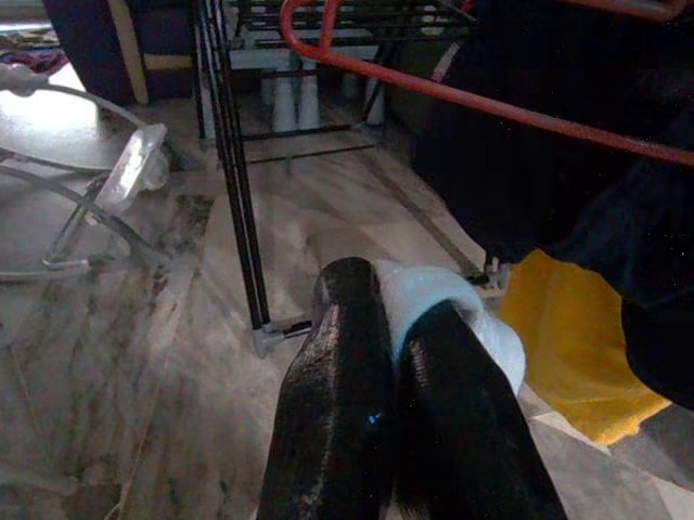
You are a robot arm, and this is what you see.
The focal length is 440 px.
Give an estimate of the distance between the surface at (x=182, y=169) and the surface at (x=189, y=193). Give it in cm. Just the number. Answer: 10.4
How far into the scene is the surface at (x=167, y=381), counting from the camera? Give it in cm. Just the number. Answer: 79.5
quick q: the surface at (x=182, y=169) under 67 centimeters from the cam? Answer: no
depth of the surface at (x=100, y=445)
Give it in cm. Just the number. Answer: 70.6
